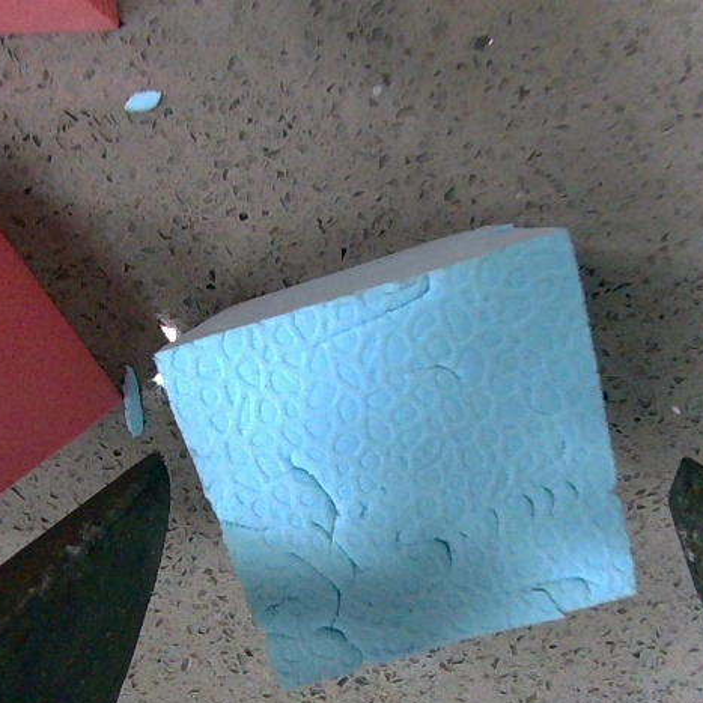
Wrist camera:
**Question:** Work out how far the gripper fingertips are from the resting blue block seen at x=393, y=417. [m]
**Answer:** 0.022 metres.

